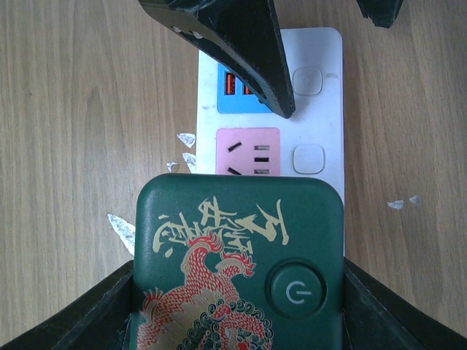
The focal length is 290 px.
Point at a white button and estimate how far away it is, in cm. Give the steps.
Position in the image: (309, 156)
Endpoints: (293, 159), (324, 159)
Size in the image = 324 − 293 = 31 px
Actual size ≈ 1.5 cm
Depth = focal length × actual size ÷ size in the image = 290 × 1.5 ÷ 31 = 14.0 cm
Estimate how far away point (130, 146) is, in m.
0.192
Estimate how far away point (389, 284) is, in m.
0.165
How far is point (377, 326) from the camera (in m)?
0.064
